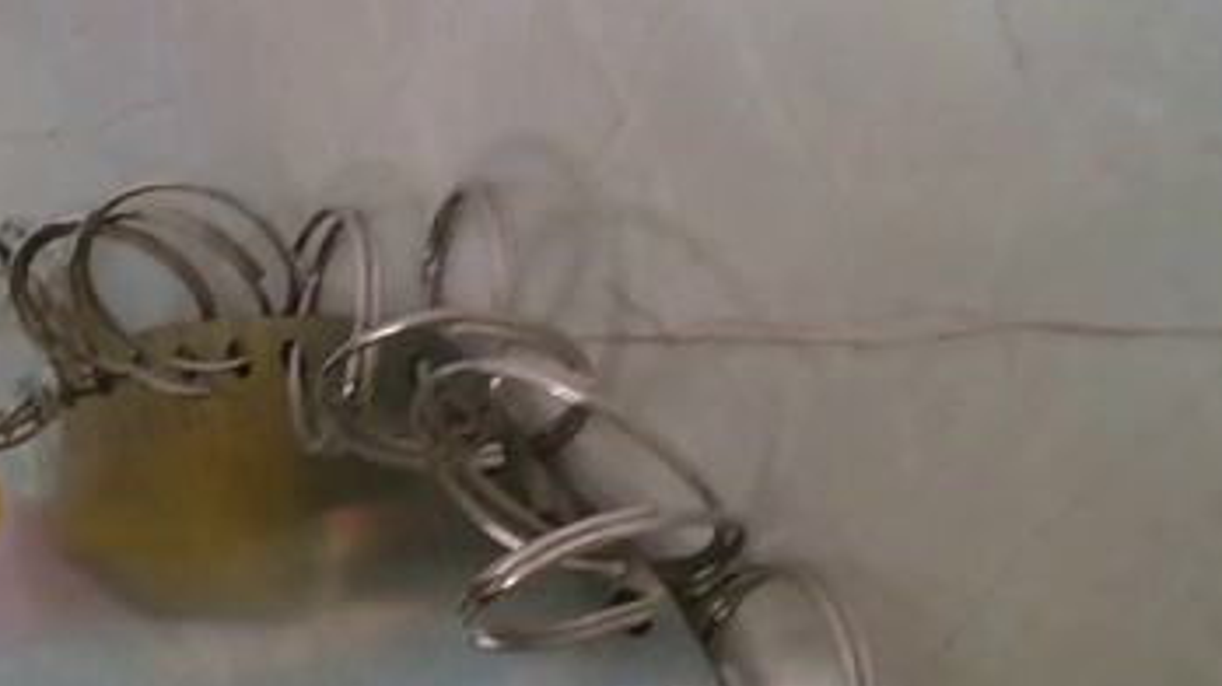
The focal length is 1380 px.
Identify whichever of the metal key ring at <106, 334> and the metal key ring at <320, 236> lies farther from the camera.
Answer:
the metal key ring at <106, 334>
